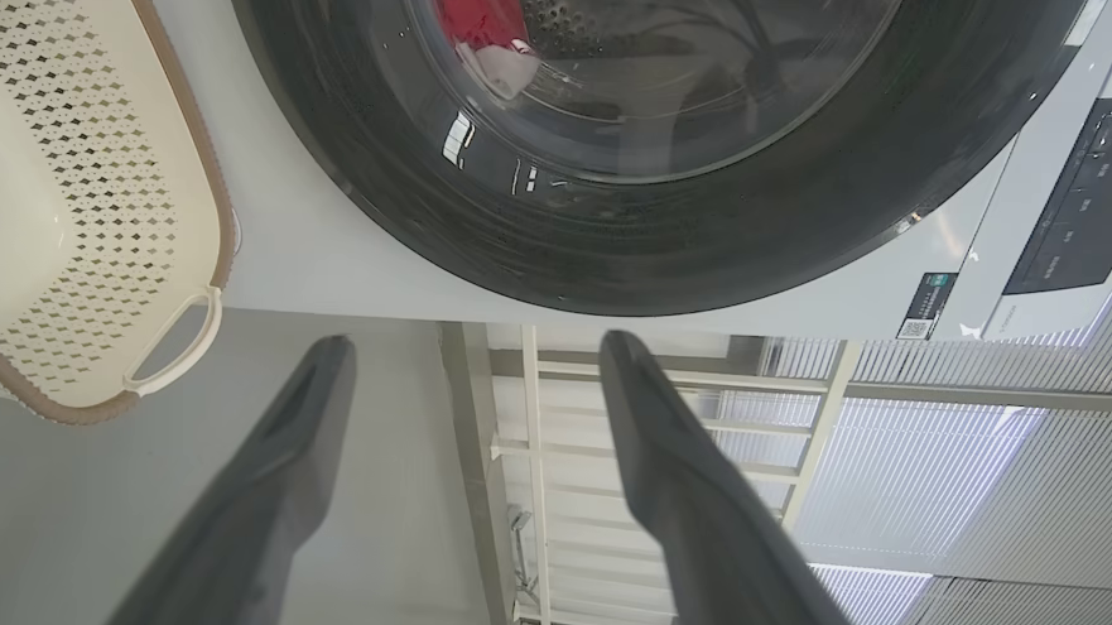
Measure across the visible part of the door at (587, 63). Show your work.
Physical size ≈ 48.1 cm
Endpoints: (256, 63), (1078, 63)
Size in pixels = 1078 - 256 = 822 px
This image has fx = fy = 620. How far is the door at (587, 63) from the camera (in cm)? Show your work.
Distance = focal length * physical size / size in pixels = 620 * 48.1 / 822 = 36.3 cm
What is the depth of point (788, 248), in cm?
41.4
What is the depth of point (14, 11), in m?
0.42
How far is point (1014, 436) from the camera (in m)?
1.63
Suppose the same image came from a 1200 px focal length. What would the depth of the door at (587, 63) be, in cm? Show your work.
Distance = focal length * physical size / size in pixels = 1200 * 48.1 / 822 = 70.2 cm
